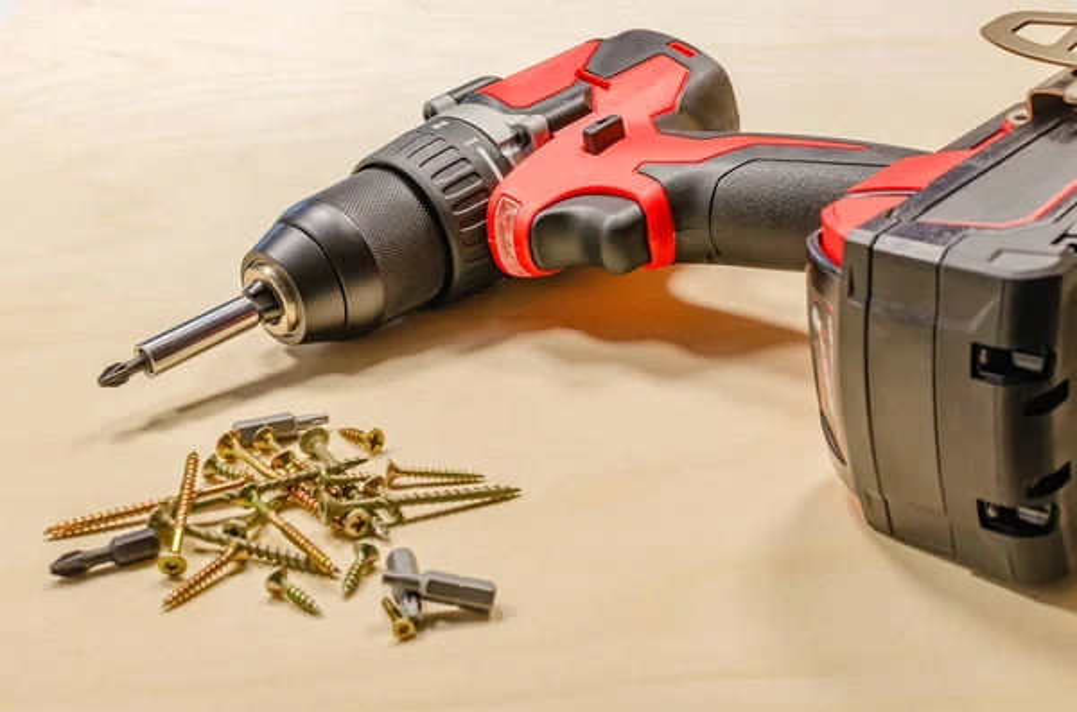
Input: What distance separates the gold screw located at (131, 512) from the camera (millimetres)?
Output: Its depth is about 600mm.
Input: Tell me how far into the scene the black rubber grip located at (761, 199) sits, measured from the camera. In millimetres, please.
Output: Somewhere near 639mm.
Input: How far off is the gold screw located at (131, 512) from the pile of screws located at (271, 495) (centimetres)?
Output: Around 3.8cm, point to point.
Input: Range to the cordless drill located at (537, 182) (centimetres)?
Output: Maybe 67.4cm.
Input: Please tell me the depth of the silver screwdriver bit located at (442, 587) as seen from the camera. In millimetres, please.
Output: Estimated at 552mm.
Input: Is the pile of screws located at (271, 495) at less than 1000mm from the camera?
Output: yes
